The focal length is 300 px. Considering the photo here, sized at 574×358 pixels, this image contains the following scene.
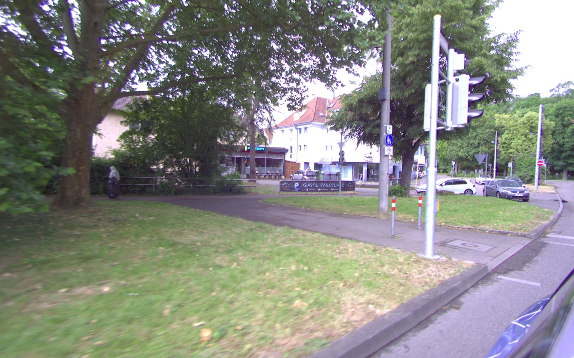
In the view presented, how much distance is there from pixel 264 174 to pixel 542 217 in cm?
3066

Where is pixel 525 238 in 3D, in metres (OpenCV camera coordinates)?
(5.87, 1.48, 7.18)

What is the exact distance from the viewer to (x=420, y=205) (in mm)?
13026

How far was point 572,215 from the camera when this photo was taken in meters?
12.3

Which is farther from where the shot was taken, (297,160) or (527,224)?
(297,160)

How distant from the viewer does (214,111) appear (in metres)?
18.8

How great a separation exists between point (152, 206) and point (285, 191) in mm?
13151

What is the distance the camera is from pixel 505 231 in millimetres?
7884

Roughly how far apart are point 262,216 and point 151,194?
10.3 metres

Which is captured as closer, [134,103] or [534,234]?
[534,234]

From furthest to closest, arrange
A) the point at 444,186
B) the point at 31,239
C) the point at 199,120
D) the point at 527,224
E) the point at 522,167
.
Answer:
the point at 522,167, the point at 444,186, the point at 199,120, the point at 527,224, the point at 31,239

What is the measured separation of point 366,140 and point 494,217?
10687 mm

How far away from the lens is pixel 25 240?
17.1 feet

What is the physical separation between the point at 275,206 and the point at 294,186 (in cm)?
932

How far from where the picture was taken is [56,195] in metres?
9.19

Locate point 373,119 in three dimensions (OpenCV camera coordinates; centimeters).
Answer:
(593, -357, 1955)

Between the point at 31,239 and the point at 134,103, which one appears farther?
the point at 134,103

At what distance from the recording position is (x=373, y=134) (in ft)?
63.3

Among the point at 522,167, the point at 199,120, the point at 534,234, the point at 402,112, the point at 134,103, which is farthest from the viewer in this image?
the point at 522,167

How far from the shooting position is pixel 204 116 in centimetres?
1886

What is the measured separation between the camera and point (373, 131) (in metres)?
19.0

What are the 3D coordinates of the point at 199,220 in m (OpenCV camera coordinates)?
(-2.26, 1.15, 7.96)

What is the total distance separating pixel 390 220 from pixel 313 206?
3.94m
